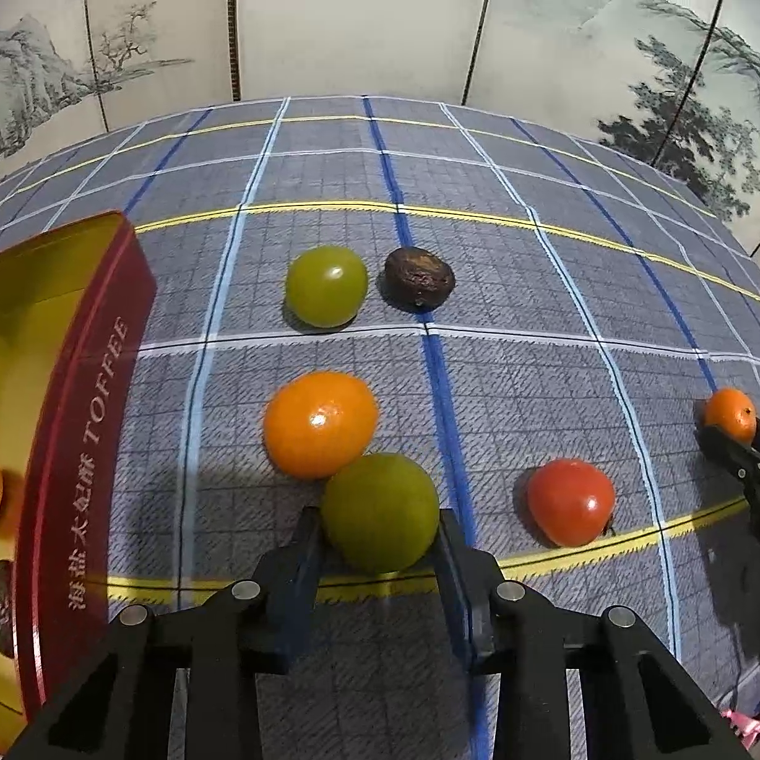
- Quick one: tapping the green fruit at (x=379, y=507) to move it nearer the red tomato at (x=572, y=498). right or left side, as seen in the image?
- Left
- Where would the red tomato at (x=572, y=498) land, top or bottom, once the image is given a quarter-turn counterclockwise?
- Top
